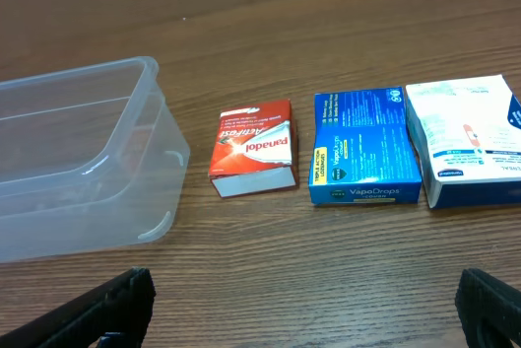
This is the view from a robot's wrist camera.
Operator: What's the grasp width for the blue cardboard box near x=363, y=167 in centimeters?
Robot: Looks like 7.4 centimeters.
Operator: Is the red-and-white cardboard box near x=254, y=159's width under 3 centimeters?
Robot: No.
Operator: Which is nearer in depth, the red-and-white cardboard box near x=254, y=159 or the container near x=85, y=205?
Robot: the container
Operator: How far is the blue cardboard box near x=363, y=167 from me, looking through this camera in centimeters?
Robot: The blue cardboard box near x=363, y=167 sits about 24.0 centimeters away.
